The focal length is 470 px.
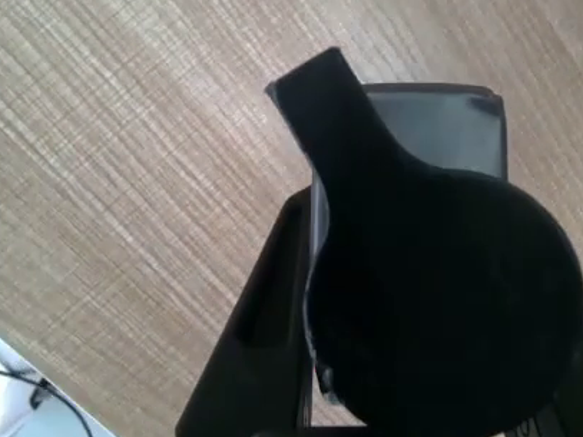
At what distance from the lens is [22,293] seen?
0.633 feet

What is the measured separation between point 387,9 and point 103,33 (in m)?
0.109

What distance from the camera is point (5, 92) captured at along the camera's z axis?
182mm

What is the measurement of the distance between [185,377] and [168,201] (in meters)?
0.075

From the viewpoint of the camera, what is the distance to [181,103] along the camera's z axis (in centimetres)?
18.7

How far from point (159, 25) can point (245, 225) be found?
82 millimetres

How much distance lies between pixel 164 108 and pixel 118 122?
0.058 ft

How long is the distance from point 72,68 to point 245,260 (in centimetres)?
9.6

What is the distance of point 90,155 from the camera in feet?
0.616

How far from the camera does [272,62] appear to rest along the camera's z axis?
7.39 inches

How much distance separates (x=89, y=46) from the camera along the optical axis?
7.18 inches

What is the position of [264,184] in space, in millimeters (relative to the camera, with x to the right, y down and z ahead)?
(-10, -14, 194)

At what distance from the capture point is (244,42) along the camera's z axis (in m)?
0.186

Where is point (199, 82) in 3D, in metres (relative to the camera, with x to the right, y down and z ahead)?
(-0.035, -0.053, 0.187)

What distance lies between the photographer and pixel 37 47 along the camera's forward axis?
181 millimetres

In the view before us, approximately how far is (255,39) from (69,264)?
0.114 meters

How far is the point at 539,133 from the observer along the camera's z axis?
0.199m

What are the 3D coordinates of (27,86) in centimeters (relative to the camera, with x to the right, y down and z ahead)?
(-9.5, -4.8, 18.3)
